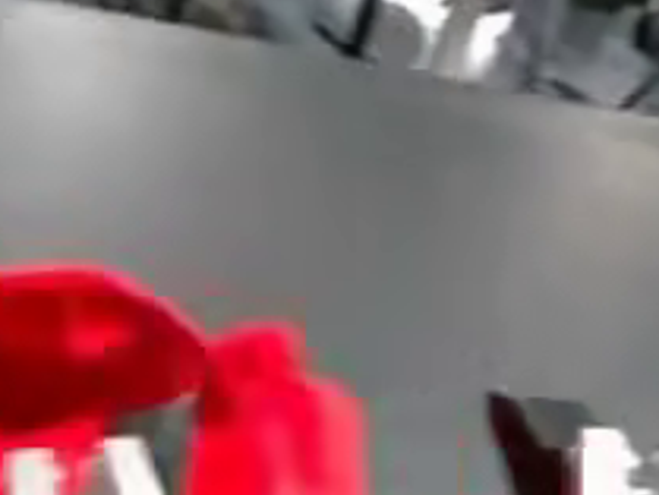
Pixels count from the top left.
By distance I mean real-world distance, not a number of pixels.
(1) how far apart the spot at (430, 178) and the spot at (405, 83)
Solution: It comes to 12.2 cm.
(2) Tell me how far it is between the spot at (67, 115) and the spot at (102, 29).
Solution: Roughly 11.0 cm in a straight line.
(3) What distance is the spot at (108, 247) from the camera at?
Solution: 39.2 cm, roughly.
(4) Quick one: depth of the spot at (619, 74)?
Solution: The depth is 372.4 cm.
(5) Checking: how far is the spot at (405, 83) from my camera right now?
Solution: 64.3 cm, roughly.
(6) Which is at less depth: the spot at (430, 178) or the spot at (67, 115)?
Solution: Pretty sure it's the spot at (67, 115).
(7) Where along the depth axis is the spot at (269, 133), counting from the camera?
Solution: Looks like 51.9 cm.
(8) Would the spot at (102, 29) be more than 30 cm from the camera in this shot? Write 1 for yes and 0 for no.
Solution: 1
